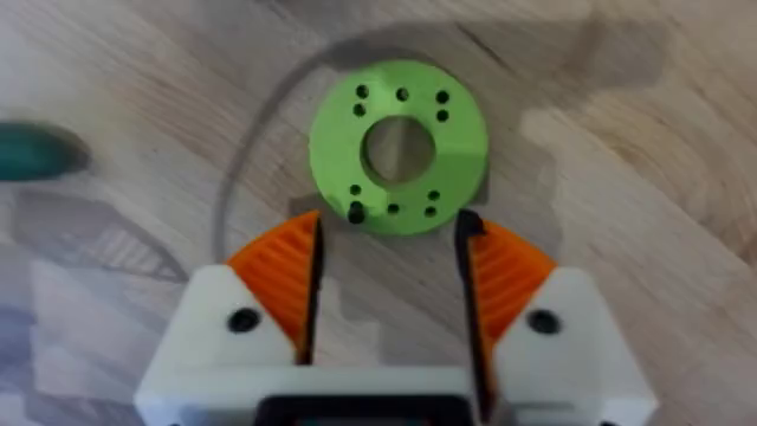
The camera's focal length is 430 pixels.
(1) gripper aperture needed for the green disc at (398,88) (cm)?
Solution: 9
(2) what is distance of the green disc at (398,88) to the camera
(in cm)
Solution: 20
